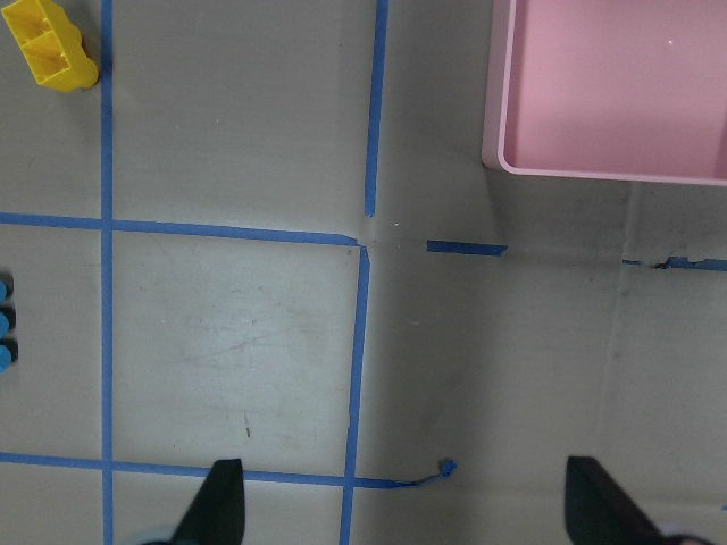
required lateral move for the yellow block at (x=51, y=44) ... left
the yellow block at (x=51, y=44) along-axis distance ahead of gripper ... 11.3 in
Tool tip up/down in camera frame to the yellow block at (x=51, y=44) ... up
